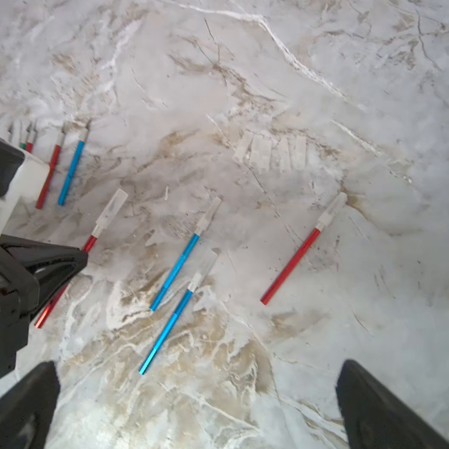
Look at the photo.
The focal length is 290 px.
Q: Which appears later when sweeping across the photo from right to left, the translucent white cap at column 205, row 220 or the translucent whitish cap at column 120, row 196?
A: the translucent whitish cap
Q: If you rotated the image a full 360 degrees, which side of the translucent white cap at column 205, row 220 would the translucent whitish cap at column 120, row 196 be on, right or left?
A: left
